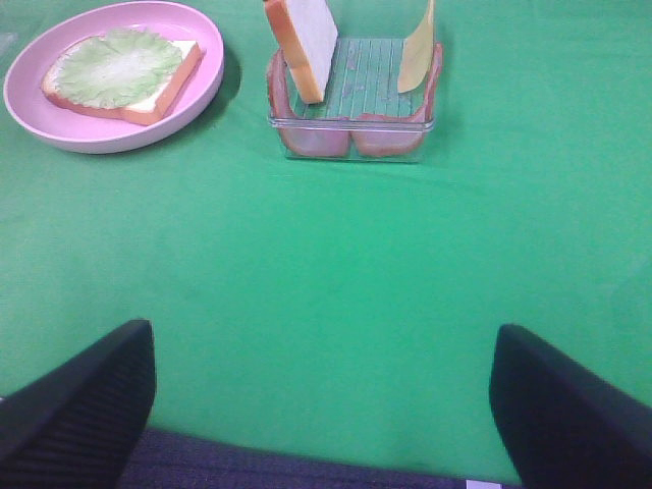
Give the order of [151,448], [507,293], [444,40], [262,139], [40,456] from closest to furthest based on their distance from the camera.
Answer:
[40,456]
[151,448]
[507,293]
[262,139]
[444,40]

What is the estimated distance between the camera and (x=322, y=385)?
12.92 inches

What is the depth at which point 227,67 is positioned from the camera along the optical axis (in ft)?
1.704

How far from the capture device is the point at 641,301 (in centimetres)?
34.4

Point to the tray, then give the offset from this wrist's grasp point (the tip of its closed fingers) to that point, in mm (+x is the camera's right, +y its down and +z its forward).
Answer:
(351, 139), offset (21, -104, 300)

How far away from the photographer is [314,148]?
0.424 metres

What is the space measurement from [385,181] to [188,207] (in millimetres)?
163

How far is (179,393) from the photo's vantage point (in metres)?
0.332

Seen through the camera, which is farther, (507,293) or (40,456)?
(507,293)

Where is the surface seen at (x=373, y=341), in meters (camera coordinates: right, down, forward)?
(0.031, 0.077, 0.342)

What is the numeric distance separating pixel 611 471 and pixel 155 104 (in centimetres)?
45.3

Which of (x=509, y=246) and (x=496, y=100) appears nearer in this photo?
(x=509, y=246)

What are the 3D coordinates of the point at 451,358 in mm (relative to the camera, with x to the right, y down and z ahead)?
(81, 85, 332)

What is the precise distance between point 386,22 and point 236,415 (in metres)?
0.418

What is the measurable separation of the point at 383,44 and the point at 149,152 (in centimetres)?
25.5

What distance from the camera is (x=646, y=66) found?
0.473m

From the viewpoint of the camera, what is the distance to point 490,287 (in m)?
0.357

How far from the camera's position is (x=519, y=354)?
10.7cm
